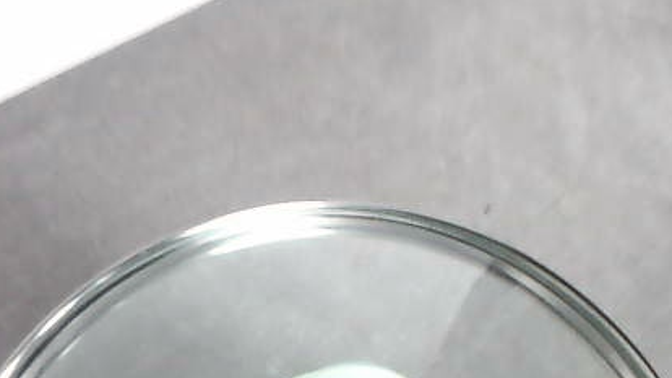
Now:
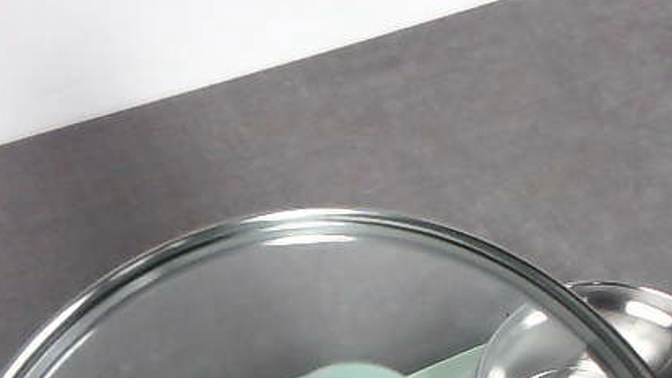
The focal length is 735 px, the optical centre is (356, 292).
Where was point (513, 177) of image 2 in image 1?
hidden
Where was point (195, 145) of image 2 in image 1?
out of view
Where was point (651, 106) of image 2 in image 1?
[373, 106]
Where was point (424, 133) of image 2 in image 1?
[87, 209]
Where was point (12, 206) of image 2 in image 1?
out of view
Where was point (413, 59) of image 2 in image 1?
[62, 114]
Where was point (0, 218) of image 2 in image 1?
out of view
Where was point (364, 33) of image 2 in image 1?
out of view
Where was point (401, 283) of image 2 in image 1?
out of view
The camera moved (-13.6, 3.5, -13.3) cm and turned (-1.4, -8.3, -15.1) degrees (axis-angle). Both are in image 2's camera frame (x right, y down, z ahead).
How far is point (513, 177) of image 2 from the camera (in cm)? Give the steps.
Match in image 1: hidden, so can't triangulate
Estimated depth: about 59.9 cm
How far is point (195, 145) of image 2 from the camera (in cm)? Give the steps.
Match in image 1: out of view, so can't triangulate
Estimated depth: about 58.0 cm
